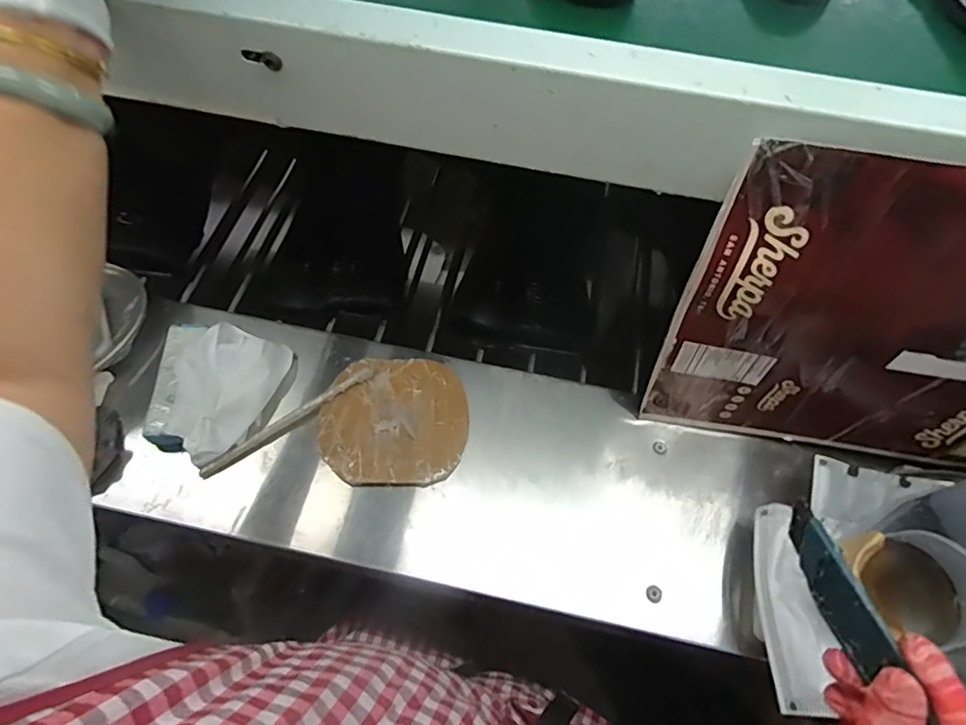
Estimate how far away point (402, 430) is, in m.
0.57
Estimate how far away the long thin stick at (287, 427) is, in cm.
56.7
